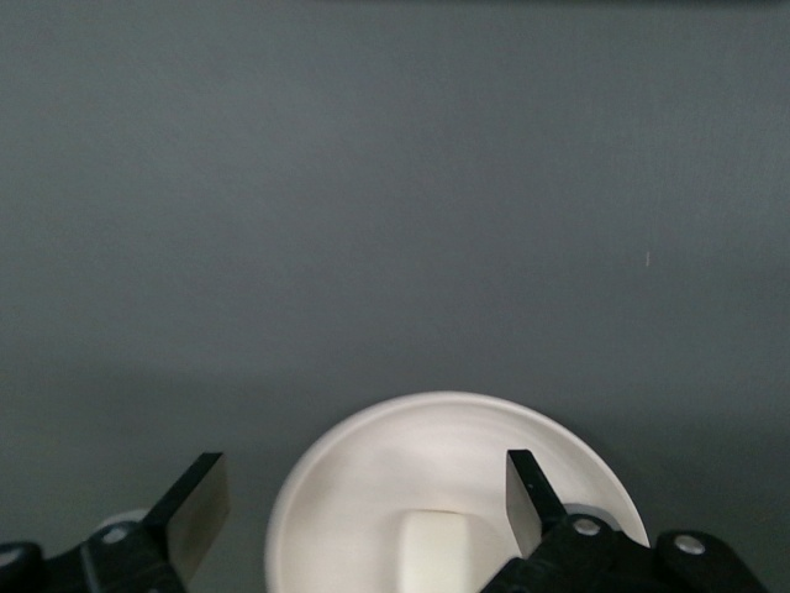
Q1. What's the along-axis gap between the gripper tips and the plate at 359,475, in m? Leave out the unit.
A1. 0.093

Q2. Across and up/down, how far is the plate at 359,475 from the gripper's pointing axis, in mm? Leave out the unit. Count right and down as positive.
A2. (-11, 40)

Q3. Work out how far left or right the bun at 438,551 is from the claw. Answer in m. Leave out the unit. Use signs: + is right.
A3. 0.032

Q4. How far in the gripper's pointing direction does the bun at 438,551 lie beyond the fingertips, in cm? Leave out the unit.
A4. 9.4

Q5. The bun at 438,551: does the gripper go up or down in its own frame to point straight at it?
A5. down

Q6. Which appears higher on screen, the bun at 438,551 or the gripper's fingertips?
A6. the gripper's fingertips

